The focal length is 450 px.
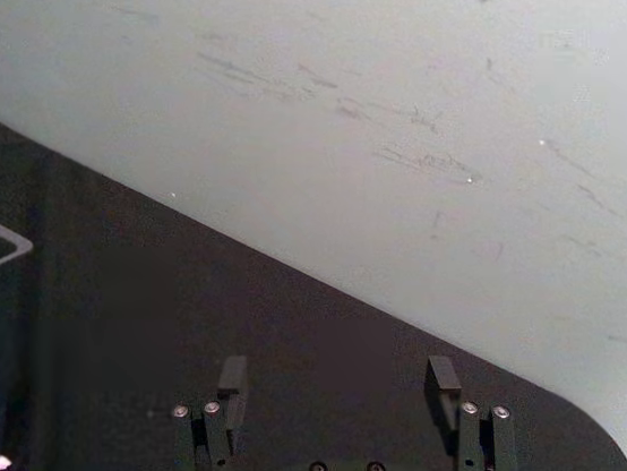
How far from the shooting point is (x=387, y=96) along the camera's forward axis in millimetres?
374

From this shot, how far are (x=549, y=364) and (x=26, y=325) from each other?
1.428 ft

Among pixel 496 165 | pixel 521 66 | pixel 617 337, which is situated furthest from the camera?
pixel 617 337

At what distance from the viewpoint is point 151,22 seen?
0.409m

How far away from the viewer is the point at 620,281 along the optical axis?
0.375m

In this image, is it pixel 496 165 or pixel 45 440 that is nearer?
pixel 45 440

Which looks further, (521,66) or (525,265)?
(525,265)

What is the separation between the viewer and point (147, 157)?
1.521 feet

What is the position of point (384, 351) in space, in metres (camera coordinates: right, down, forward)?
(0.062, 0.101, 0.388)

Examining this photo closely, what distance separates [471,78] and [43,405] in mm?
367

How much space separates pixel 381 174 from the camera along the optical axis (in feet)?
1.313

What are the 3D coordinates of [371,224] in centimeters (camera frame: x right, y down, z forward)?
(5.5, -1.0, 42.0)

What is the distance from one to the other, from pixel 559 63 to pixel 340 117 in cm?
17.5

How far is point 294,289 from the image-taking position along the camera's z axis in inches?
16.58

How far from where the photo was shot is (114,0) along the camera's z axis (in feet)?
1.351

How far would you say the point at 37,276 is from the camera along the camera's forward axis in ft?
1.059

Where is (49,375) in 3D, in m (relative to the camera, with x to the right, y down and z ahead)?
(-0.156, 0.083, 0.264)

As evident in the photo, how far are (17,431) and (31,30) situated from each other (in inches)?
15.78

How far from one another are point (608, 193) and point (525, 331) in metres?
0.144

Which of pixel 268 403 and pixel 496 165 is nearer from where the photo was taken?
pixel 268 403

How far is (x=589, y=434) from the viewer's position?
0.386m

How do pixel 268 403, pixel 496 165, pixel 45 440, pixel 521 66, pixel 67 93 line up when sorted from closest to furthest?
pixel 45 440 → pixel 268 403 → pixel 521 66 → pixel 496 165 → pixel 67 93

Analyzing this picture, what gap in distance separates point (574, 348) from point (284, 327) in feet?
0.883
